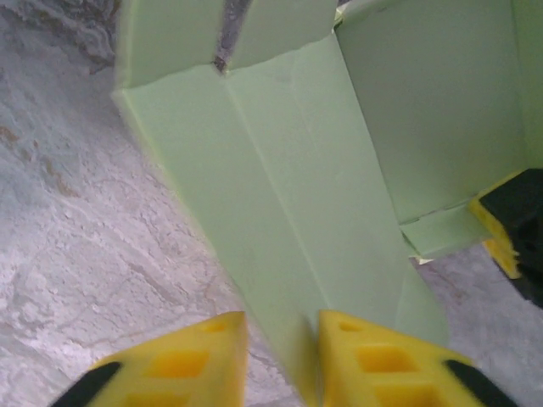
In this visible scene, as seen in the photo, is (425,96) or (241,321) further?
(425,96)

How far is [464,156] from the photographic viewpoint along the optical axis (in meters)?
0.213

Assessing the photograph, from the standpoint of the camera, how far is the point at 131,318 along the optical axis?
0.761 ft

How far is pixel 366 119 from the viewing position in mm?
210

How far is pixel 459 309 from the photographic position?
29.8cm

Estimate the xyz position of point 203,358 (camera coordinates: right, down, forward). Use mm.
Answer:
(-15, 32, 69)

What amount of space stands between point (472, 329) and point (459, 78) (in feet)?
0.741

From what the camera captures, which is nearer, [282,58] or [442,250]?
[282,58]

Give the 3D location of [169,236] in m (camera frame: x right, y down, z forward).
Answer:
(-0.078, 0.024, 0.243)

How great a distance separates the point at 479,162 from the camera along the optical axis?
214 millimetres

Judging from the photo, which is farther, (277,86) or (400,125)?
(400,125)

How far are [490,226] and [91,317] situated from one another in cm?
26.2

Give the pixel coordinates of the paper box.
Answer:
(297, 170)

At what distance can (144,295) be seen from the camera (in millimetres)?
235

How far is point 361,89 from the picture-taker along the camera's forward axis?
0.660 ft

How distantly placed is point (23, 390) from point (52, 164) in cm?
14.9

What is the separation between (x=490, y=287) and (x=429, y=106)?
203mm

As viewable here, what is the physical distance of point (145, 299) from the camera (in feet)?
0.772
